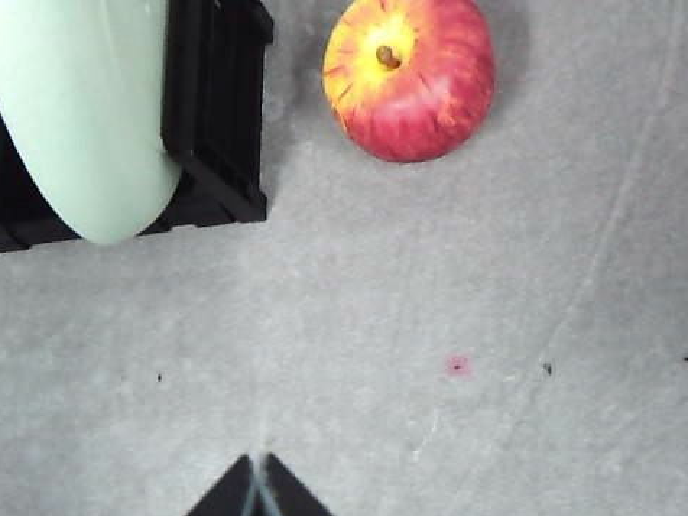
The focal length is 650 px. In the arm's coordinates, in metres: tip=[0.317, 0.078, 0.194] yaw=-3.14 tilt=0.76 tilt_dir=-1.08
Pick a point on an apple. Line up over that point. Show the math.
Apple: pixel (411, 64)
Spot straight below the gripper: (417, 507)
Gap right in the picture ≈ 0.020 m
Gap up in the picture ≈ 0.172 m
Picture right, in the arm's axes = (cos(yaw), sin(yaw)) = (cos(-3.14), sin(-3.14)) = (-1.000, -0.002)
Picture up, in the arm's axes = (-sin(yaw), cos(yaw)) = (0.002, -1.000)
Move = gap right × picture right + gap up × picture up = 0.020 × (-1.000, -0.002) + 0.172 × (0.002, -1.000) = (-0.020, -0.172) m
Target = tip + move = (0.317, 0.078) + (-0.020, -0.172) = (0.297, -0.094) m
Length of the move = √((-0.020)² + (-0.172)²) = 0.173 m
Lined up to begin with (within 0.02 m)? 0.173 ≥ 0.02, so no
